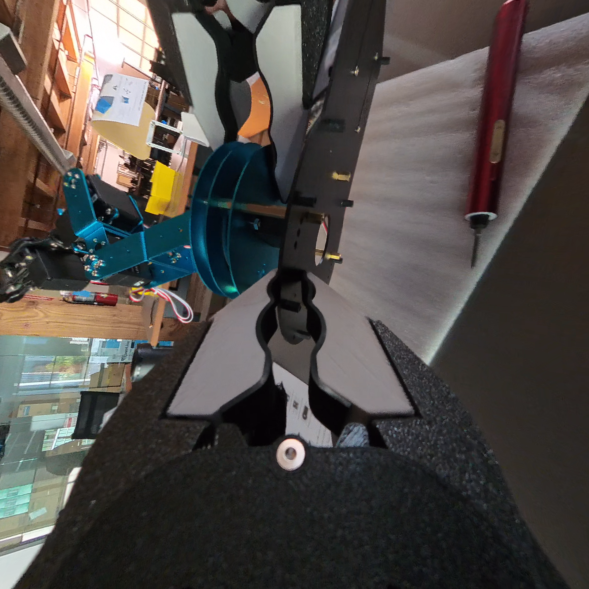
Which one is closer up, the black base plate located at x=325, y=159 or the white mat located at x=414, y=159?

The black base plate is closer.

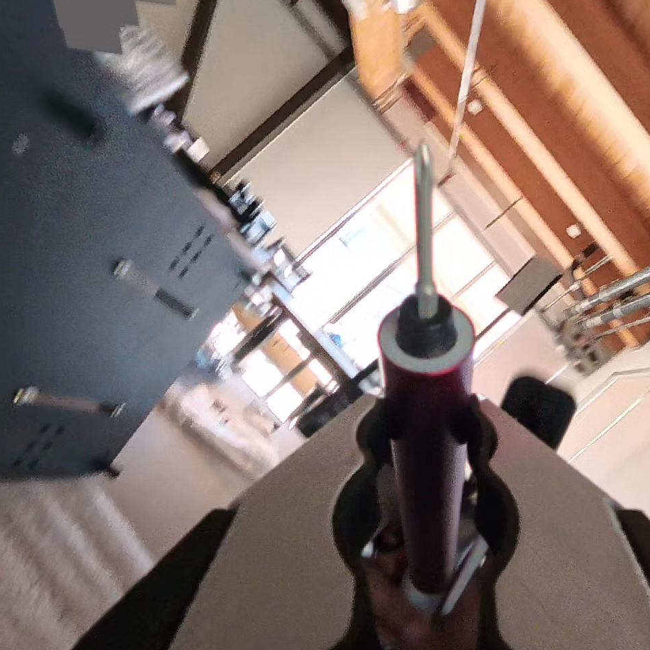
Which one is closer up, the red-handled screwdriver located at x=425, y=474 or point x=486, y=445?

Point x=486, y=445 is closer.

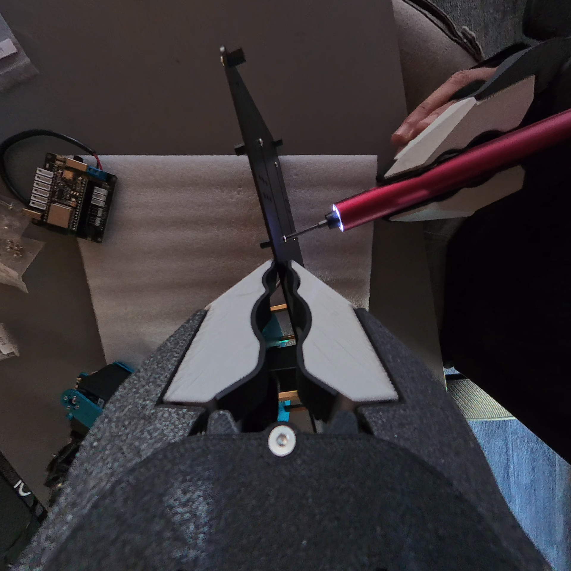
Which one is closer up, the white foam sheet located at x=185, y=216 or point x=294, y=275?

Point x=294, y=275 is closer.

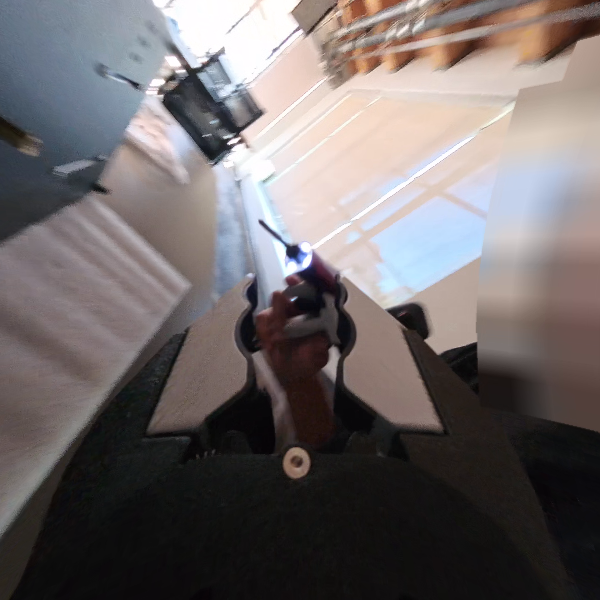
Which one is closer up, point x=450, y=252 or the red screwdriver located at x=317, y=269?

The red screwdriver located at x=317, y=269 is closer.

